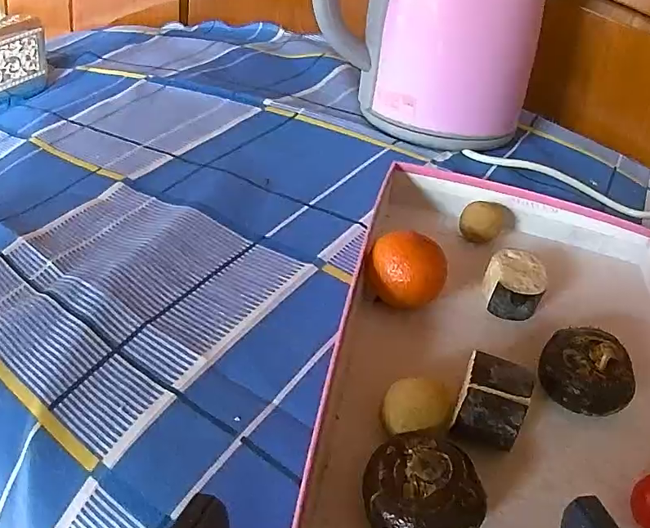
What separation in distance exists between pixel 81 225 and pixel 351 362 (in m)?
0.20

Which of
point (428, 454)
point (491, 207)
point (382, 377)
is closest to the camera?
point (428, 454)

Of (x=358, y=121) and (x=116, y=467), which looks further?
(x=358, y=121)

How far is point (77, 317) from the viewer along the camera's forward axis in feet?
0.76

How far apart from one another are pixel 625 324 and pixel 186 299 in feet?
0.80

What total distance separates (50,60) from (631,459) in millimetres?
826

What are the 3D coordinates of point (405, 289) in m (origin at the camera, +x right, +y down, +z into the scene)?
(0.037, 0.012, 0.231)

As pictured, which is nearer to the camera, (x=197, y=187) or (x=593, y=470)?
(x=593, y=470)

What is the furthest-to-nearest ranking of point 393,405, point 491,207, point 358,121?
point 358,121, point 491,207, point 393,405

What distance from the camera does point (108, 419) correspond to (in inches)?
7.48

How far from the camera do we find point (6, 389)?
7.84 inches

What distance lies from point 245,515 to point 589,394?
0.498ft

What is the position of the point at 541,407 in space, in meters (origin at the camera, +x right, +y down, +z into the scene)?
(0.097, 0.063, 0.204)

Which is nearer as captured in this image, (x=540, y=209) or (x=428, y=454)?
(x=428, y=454)

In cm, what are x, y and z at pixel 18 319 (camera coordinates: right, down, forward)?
(-16.4, 2.1, 23.1)

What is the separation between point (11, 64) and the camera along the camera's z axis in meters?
0.48

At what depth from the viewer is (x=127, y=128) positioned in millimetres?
421

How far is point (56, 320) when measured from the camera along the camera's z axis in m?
0.23

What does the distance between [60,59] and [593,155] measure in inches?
27.92

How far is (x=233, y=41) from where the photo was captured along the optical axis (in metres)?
0.64

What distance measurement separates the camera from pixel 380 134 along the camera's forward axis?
0.41m

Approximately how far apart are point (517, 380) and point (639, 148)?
1.430ft

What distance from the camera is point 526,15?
1.128 ft
